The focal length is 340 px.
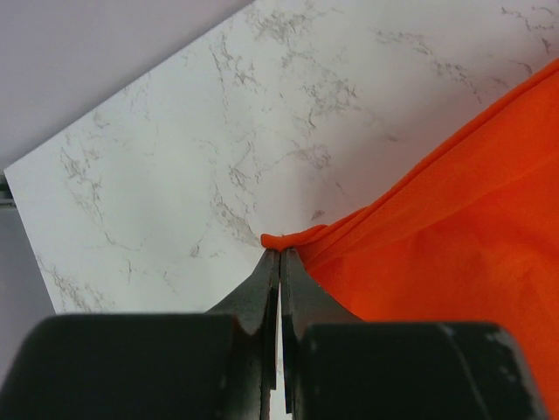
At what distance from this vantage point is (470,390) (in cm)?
3.0

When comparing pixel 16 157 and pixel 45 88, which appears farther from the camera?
pixel 16 157

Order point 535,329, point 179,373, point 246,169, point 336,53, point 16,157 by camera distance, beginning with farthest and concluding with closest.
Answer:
point 16,157 → point 246,169 → point 336,53 → point 535,329 → point 179,373

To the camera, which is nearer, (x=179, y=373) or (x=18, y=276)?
(x=179, y=373)

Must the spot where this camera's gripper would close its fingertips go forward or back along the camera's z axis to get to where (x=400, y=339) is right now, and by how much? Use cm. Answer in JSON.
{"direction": "back", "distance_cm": 11.7}

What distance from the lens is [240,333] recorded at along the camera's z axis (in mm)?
40

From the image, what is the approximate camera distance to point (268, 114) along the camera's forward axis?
0.265 meters

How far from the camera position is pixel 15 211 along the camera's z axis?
393mm

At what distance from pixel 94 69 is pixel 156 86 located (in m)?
0.048

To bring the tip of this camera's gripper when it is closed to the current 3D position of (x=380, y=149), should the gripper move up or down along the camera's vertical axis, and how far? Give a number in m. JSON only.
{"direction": "up", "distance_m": 0.062}

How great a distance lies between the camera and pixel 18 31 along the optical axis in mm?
214

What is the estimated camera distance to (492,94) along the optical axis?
219 mm

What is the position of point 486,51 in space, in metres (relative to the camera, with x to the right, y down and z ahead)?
(0.131, -0.103, 0.219)

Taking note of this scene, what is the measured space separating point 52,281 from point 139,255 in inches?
4.42

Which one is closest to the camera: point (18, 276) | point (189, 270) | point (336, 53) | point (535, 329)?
point (535, 329)

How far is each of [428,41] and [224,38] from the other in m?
0.153

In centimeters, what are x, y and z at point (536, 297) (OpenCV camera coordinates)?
(15.1, 5.1, 20.3)

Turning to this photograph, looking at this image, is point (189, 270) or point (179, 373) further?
point (189, 270)

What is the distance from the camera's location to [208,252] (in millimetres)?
288

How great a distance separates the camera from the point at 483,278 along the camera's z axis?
21.1cm

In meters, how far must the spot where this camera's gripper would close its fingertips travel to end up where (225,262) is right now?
0.144

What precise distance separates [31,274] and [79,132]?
18.6 cm

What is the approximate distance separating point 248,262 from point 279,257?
0.152m

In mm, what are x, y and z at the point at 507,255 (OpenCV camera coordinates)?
(135, 27, 206)

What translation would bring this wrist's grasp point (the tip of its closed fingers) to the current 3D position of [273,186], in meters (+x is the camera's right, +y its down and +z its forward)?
(-0.007, -0.038, 0.118)

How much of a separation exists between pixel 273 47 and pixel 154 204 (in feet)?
0.540

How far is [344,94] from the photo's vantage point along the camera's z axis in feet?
0.811
